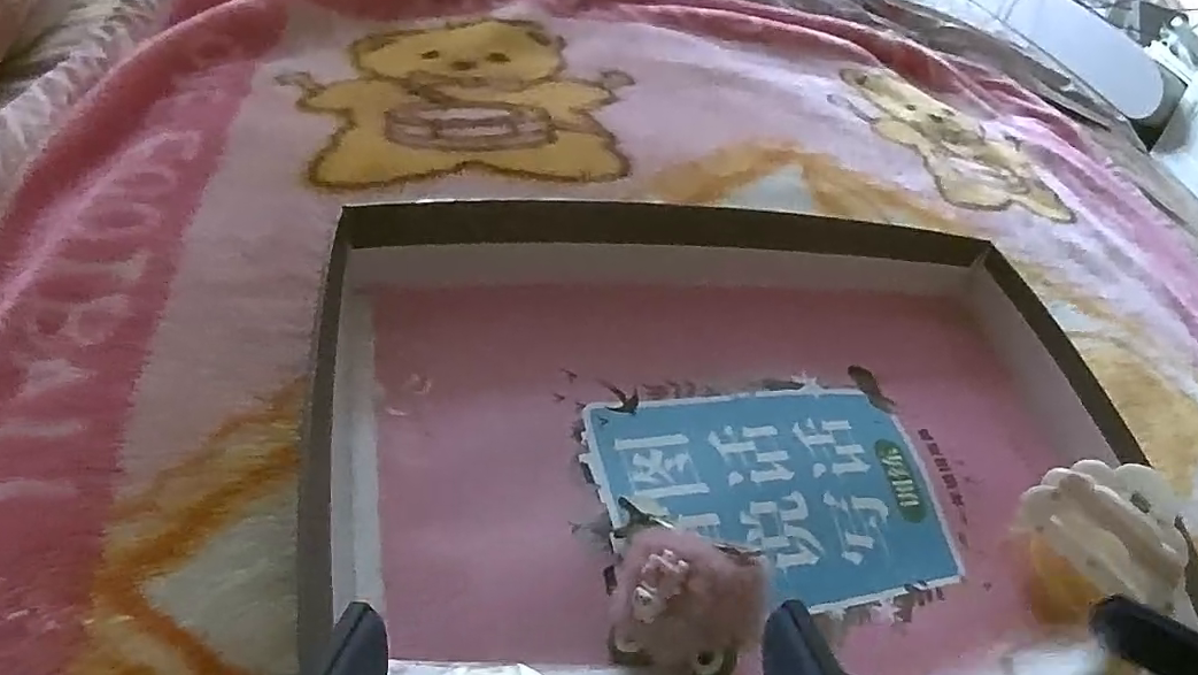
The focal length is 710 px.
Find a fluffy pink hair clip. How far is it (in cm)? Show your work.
Position in the image: (689, 596)
Edge pixels: (669, 667), (706, 539)
Size in the image = √((706 - 669)² + (667 - 539)²) = 133 px
True size ≈ 3.3 cm
Depth = focal length × true size / size in the image = 710 × 3.3 / 133 = 17.6 cm
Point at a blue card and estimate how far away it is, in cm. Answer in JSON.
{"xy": [811, 476], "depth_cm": 22.8}
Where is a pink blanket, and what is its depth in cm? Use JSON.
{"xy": [39, 544], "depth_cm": 17.4}
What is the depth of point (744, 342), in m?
0.267
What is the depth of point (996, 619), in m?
0.207
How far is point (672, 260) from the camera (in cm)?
27.2
